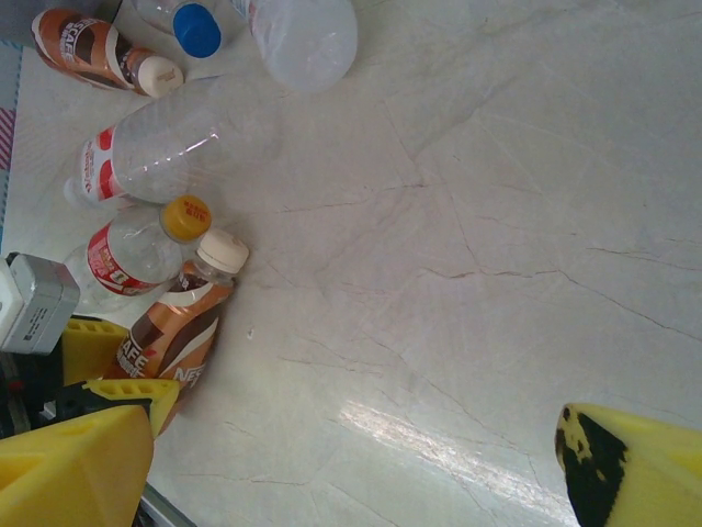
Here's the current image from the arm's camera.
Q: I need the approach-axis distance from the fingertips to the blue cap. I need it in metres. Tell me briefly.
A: Approximately 0.274 m.
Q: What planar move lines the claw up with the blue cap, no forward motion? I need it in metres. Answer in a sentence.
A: Move 0.109 m to the left and 0.088 m up to align with the blue cap.
